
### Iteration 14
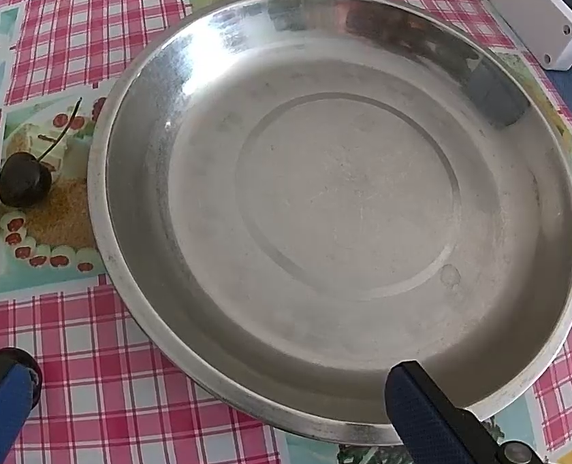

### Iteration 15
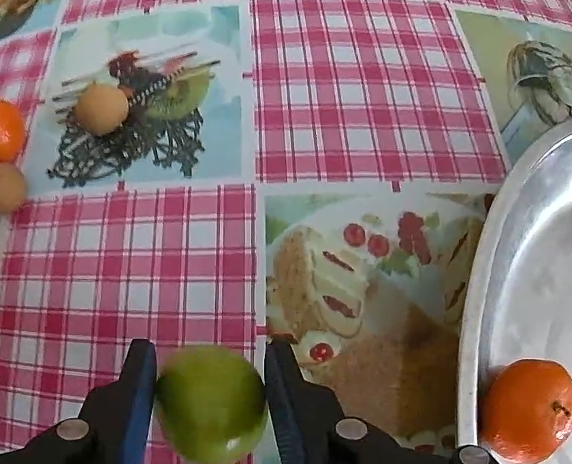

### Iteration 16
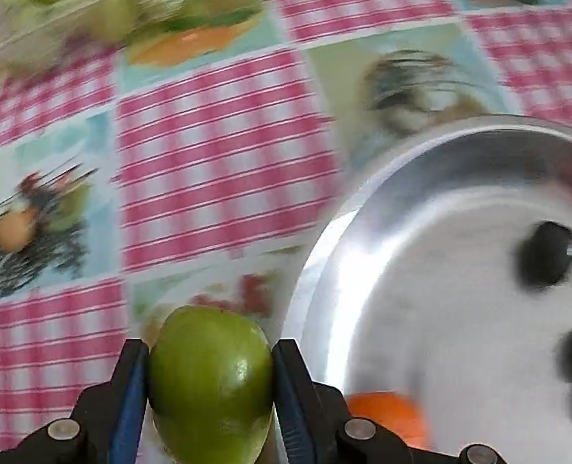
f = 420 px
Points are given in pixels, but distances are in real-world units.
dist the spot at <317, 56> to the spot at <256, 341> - 0.198 m
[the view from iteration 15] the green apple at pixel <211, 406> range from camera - 0.100 m
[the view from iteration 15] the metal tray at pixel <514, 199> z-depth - 0.144 m
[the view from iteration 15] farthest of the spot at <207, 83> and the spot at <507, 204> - The spot at <207, 83>
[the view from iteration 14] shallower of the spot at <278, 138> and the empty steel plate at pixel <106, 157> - The empty steel plate at pixel <106, 157>
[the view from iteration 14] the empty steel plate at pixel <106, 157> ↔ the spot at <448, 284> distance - 0.161 m
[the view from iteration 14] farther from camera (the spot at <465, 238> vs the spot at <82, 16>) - The spot at <82, 16>
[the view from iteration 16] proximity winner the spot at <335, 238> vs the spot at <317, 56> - The spot at <335, 238>
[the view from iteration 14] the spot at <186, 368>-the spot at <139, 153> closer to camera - The spot at <186, 368>
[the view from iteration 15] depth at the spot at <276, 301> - 0.163 m
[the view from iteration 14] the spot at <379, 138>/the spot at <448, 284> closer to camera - The spot at <448, 284>
